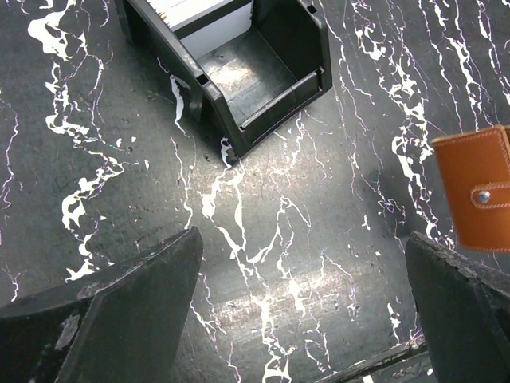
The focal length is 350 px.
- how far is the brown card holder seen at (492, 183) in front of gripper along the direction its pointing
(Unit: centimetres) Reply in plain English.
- 10.1 centimeters along the approach axis.
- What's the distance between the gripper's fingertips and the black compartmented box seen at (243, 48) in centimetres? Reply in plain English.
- 25.8 centimeters, roughly.
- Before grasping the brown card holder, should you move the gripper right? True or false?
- true
